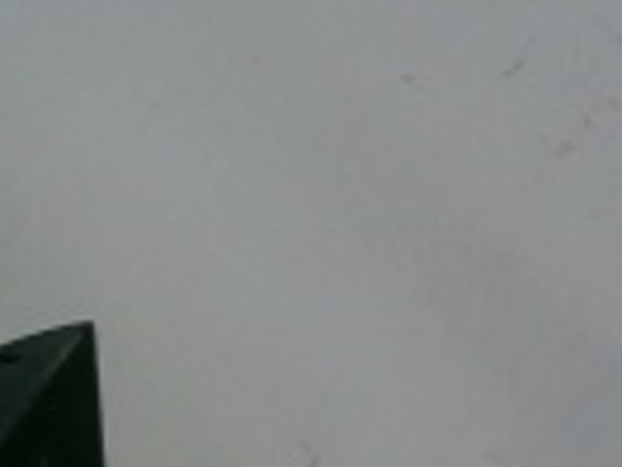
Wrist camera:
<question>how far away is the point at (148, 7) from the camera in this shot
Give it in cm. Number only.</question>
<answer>31.3</answer>
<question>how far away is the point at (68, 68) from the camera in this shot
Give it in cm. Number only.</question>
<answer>31.3</answer>
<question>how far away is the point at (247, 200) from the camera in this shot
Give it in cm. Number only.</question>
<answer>30.6</answer>
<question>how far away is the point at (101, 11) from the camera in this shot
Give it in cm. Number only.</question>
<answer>31.4</answer>
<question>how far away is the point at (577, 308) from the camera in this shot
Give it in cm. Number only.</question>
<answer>29.5</answer>
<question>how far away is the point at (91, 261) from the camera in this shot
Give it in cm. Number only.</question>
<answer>30.8</answer>
